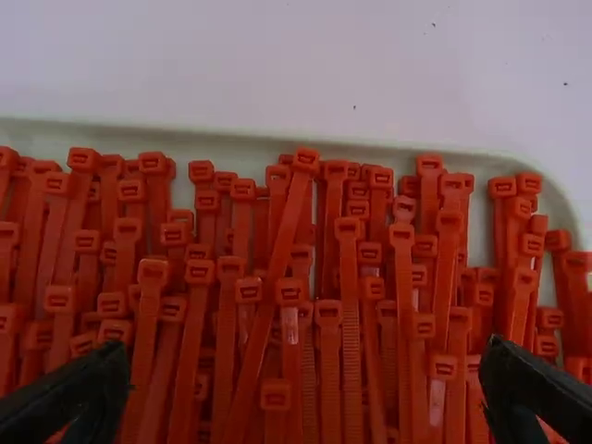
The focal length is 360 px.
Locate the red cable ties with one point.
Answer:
(277, 274)

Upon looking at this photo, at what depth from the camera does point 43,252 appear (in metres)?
0.125

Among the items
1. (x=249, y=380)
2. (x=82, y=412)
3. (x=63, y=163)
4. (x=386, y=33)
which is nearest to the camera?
(x=82, y=412)

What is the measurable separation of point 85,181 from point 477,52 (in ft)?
0.607

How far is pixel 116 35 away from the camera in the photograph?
159 millimetres

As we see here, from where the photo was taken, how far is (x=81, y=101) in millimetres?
150

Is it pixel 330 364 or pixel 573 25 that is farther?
pixel 573 25

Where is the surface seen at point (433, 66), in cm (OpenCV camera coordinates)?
(6.2, -7.6, 17.1)

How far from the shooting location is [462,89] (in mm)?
170

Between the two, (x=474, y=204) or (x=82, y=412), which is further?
(x=474, y=204)

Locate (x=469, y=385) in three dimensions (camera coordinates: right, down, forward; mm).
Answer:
(57, 55, 123)

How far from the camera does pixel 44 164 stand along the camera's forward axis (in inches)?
5.31

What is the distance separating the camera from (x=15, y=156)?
5.26 inches

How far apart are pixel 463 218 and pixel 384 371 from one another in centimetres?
6.3

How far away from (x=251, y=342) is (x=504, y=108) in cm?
15.5

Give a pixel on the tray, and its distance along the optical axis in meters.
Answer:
(277, 140), 0.145 meters

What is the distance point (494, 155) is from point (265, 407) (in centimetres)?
13.2

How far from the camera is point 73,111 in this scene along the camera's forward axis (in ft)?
0.485

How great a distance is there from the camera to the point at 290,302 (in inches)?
4.49
